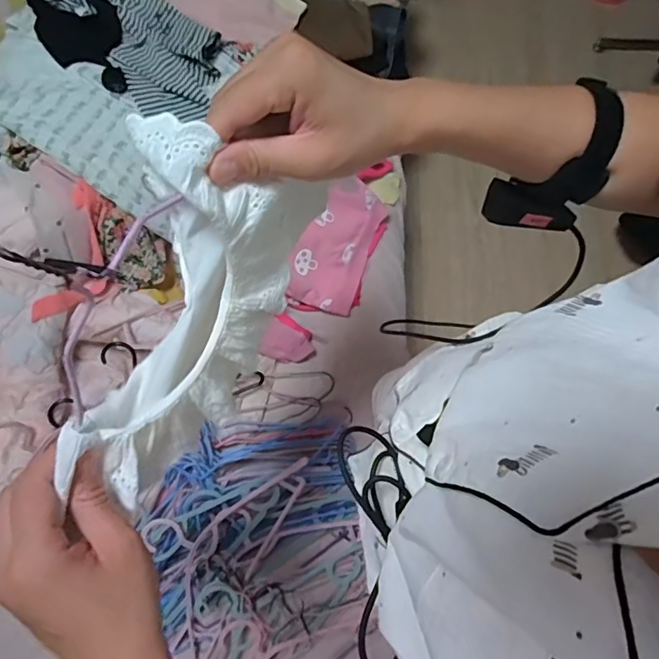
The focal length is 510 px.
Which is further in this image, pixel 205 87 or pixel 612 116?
pixel 205 87

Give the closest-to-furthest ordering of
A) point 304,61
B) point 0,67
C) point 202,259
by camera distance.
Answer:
point 304,61
point 202,259
point 0,67

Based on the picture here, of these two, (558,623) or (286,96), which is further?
(286,96)

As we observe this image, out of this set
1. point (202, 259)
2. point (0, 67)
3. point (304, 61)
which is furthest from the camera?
point (0, 67)

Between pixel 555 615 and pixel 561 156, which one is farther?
pixel 561 156

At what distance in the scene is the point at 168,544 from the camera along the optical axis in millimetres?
841

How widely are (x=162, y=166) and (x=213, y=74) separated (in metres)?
0.679

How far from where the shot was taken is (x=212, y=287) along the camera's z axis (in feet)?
1.104

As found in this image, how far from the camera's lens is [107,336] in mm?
852

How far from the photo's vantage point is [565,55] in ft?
5.584

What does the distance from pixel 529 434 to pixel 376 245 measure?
765mm

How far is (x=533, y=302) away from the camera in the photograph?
1350 millimetres

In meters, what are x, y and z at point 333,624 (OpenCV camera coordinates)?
(0.005, 0.473, 0.823)

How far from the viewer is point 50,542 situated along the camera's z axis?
0.268 meters

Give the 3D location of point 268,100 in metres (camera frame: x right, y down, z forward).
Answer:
(-0.033, -0.122, 0.273)

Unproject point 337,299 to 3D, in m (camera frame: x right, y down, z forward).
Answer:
(0.016, -0.057, 0.971)

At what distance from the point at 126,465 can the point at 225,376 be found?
9.0cm

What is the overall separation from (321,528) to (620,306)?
26.79 inches

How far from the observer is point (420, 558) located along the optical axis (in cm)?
30.3

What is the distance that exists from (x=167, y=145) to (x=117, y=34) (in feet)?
2.375

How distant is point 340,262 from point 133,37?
20.01 inches

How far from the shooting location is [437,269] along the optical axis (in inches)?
53.28

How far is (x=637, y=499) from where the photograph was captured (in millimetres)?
181
